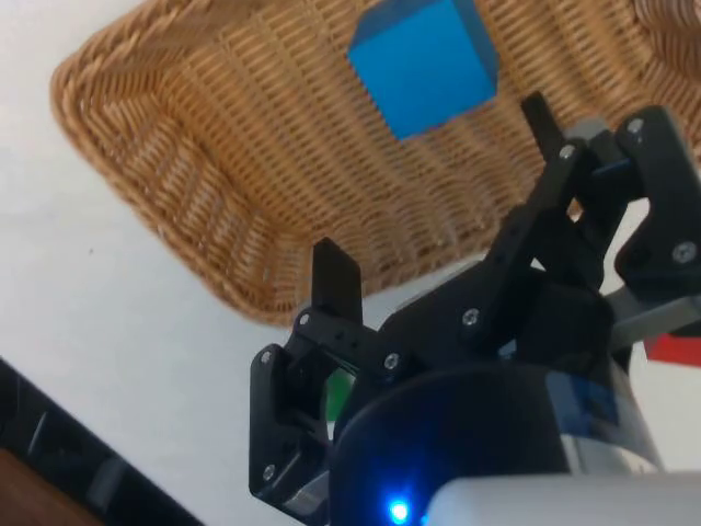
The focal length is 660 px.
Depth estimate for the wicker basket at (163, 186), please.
About 14.7 inches

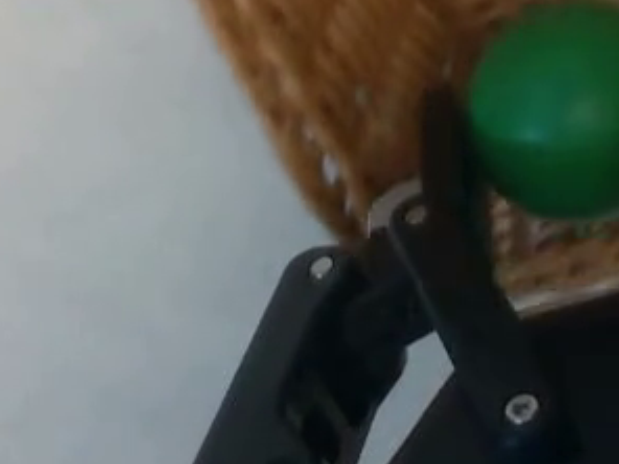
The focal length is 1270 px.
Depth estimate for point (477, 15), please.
About 12.2 inches

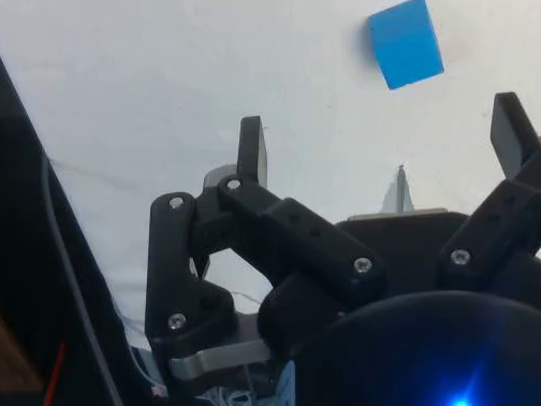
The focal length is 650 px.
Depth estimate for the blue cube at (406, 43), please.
About 21.1 inches

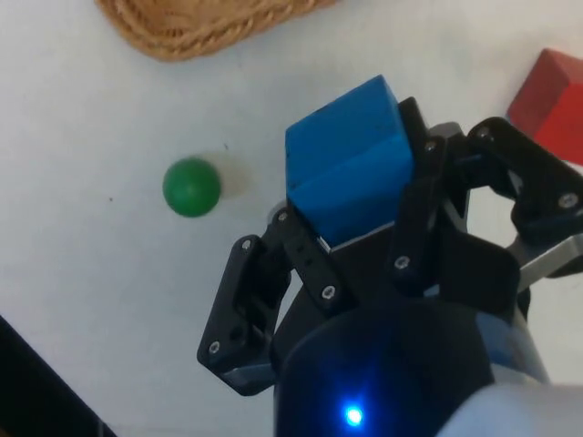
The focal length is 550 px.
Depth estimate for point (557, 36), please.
About 14.1 inches

